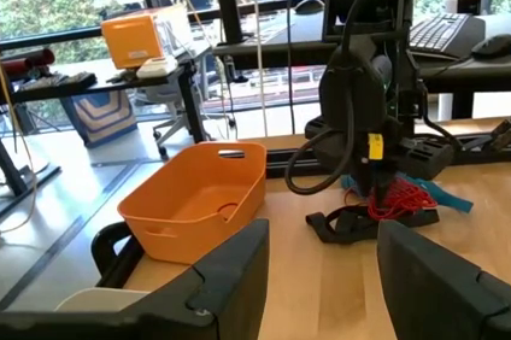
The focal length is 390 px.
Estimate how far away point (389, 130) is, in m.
0.41
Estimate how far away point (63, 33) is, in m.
3.32
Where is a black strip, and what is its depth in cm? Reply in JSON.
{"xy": [64, 240], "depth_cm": 214.8}
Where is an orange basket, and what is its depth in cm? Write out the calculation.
Location: (195, 203)
Edges: (140, 242), (265, 150)
Apparent size = √((265 − 140)² + (242 − 150)²) = 155 px
Real size ≈ 21.9 cm
Distance = focal length × real size ÷ apparent size = 390 × 21.9 ÷ 155 = 55.1 cm
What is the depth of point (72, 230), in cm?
222.6
